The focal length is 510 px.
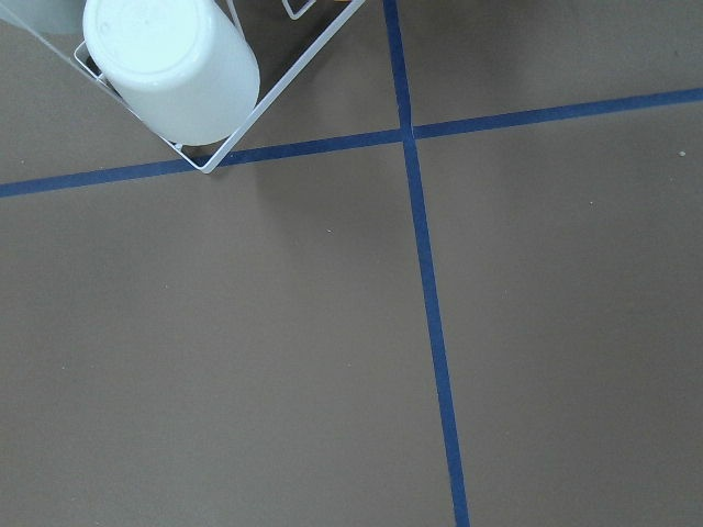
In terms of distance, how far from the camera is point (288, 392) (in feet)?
1.24

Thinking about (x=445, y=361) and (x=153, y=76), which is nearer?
(x=153, y=76)

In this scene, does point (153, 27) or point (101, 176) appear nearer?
point (153, 27)

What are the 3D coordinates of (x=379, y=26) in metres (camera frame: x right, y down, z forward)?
(0.021, -0.180, 0.384)

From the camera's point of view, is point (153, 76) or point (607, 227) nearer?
point (153, 76)

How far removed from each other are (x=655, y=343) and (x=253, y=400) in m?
0.30

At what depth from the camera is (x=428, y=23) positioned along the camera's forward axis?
38.3 centimetres

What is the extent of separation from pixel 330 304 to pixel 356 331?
28 millimetres

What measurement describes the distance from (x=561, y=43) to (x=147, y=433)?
423 mm

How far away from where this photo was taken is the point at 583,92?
0.38 metres

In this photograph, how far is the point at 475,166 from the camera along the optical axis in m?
0.38

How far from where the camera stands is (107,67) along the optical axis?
0.727 ft

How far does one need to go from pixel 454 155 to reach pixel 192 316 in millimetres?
229

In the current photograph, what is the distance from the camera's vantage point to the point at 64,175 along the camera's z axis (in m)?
0.39

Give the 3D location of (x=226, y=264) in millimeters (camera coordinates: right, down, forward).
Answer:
(-93, -2, 381)

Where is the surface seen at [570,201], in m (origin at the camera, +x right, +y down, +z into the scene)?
(0.161, -0.048, 0.377)

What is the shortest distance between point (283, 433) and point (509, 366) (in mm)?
173

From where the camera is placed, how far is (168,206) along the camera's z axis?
38.4 centimetres

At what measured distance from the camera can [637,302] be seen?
373mm

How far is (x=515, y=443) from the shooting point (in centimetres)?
37.2

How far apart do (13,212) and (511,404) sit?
39.9cm
